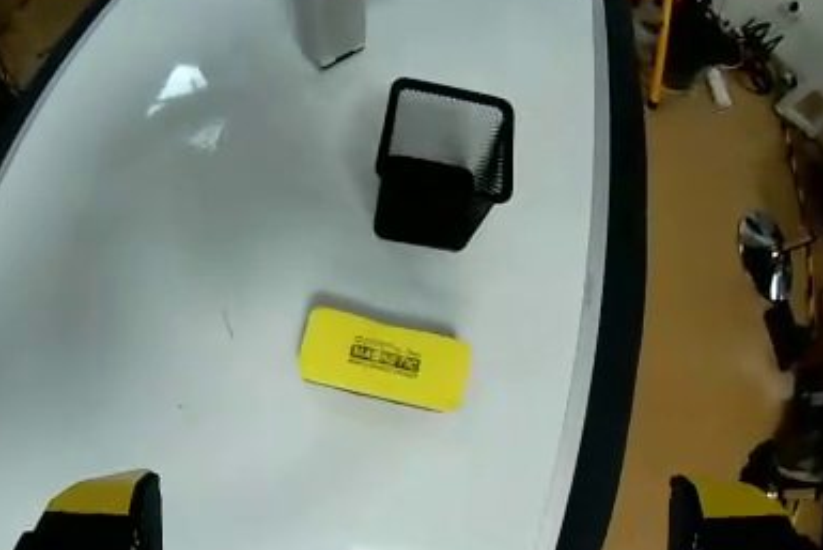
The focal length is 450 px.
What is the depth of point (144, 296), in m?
0.299
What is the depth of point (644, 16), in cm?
154.9
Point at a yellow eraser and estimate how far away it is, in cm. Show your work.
Position in the image: (349, 352)
Edge pixels: (302, 340), (466, 380)
Span in pixels = √((466 − 302)² + (380 − 340)²) = 169 px
Physical span ≈ 11.0 cm
Depth = focal length × physical span ÷ span in pixels = 450 × 11.0 ÷ 169 = 29.3 cm
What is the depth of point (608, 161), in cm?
39.1
